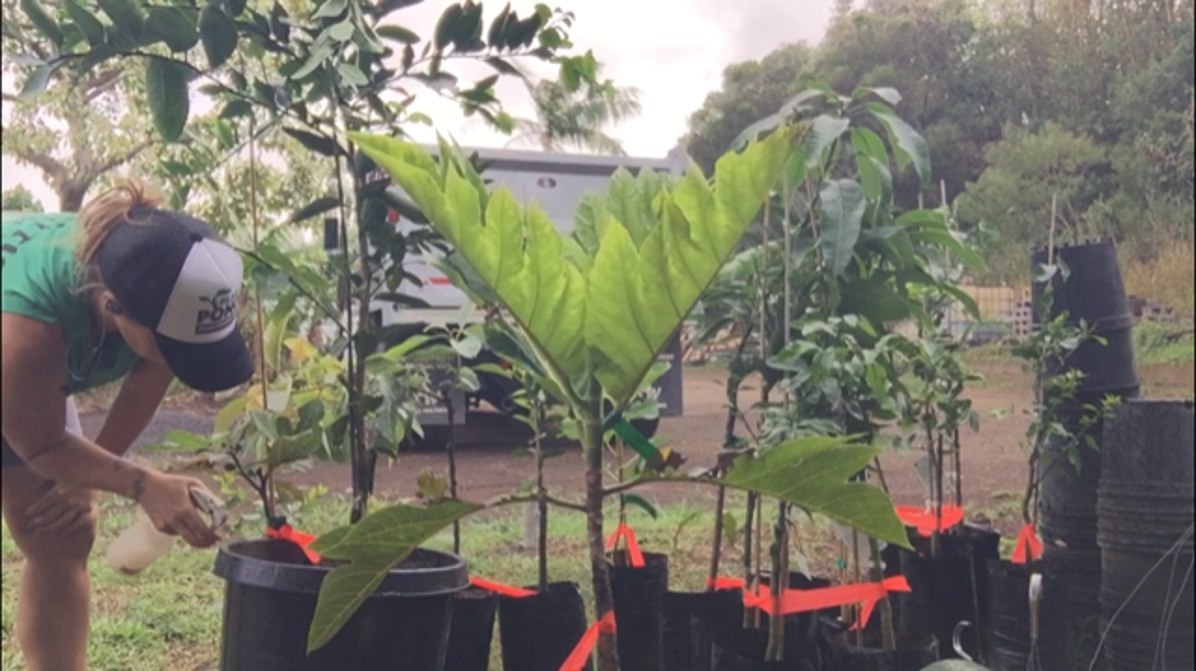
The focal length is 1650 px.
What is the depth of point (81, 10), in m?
2.47
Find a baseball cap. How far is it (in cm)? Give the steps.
Position in the image: (180, 294)
Edges: (131, 210), (236, 385)
Size in the image = √((236 - 131)² + (385 - 210)²) = 204 px
Real size ≈ 27.0 cm
Distance = focal length · real size / size in the image = 1650 · 27.0 / 204 = 218.4 cm
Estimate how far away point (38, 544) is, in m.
2.21
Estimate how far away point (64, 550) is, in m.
2.24
